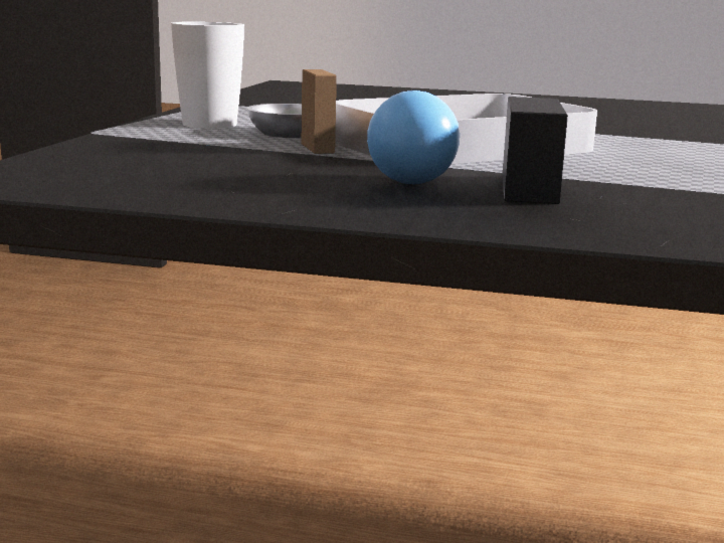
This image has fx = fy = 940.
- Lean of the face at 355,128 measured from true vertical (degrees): 0°
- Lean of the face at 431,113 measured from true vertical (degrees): 40°
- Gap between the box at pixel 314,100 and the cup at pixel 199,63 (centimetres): 10.9 centimeters
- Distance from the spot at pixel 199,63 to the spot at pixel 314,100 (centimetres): 16.2 centimeters
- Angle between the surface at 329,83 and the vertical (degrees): 0°
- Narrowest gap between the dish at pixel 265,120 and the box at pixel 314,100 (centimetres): 2.2 centimeters
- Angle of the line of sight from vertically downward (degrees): 73°
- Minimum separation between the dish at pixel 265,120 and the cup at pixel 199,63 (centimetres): 2.5 centimeters
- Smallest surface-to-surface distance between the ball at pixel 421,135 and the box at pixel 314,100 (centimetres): 9.3 centimeters
